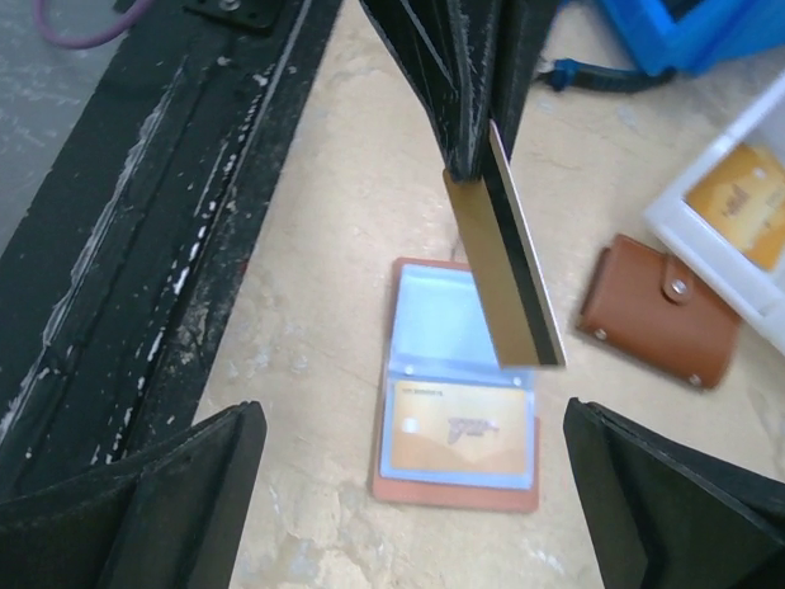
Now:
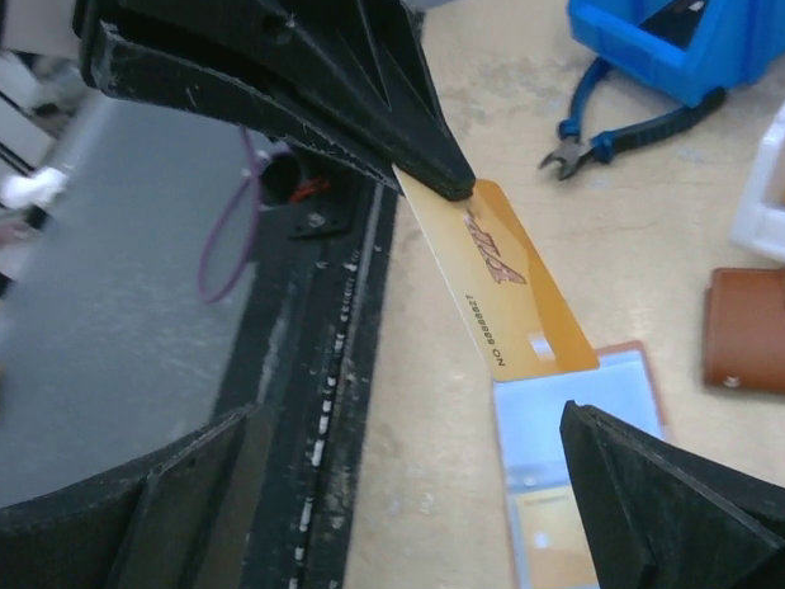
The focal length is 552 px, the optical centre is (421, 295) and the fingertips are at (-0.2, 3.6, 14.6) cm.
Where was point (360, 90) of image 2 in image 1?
out of view
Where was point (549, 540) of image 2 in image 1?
[418, 426]
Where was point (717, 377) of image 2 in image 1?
[591, 327]
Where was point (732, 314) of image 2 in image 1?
[620, 278]
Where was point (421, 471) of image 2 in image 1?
[301, 332]
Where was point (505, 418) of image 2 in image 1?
[404, 306]
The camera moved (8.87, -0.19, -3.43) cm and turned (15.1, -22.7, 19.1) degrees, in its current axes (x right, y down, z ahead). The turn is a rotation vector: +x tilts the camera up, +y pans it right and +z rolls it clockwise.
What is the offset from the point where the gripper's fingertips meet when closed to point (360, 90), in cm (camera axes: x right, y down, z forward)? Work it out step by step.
Match in image 1: out of view, so can't triangulate
Estimated depth ≈ 18.6 cm
Right of the camera = (x − centre x) × depth / focal length = (360 − 421) × 18.6 / 552 = -2.1 cm
Down from the camera = (y − centre y) × depth / focal length = (90 − 295) × 18.6 / 552 = -6.9 cm
From the fingertips = (right, down, depth) − fingertips = (-2.1, -6.9, 18.6) − (-0.2, 3.6, 14.6) = (-1.9, -10.5, 4.0) cm
Between the fingers? no
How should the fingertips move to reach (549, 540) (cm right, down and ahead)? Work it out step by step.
Match in image 1: (418, 426)
Lens distortion: small
Corrected for the turn = (418, 426) rotated by (-15.1, 22.7, -19.1) degrees = (742, 567)
Shift in x = 742 − 549 = 193 px
Pixels from centre = 742 − 421 = 321 px
Depth = (focal length × move right − pixels from centre × move ahead) / shift = (552 × 8.87 − 321 × (-3.43)) / 193 = (4896.24 − (-1101.03)) / 193 = 5997.27 / 193 = 31.1 cm
Right of the camera = (x − centre x) × depth / focal length = (549 − 421) × 31.1 / 552 = 7.2 cm
Down from the camera = (y − centre y) × depth / focal length = (540 − 295) × 31.1 / 552 = 13.8 cm
From the fingertips = (right, down, depth) − fingertips = (7.2, 13.8, 31.1) − (-0.2, 3.6, 14.6) = (7.4, 10.2, 16.5) cm
Between the fingers? no
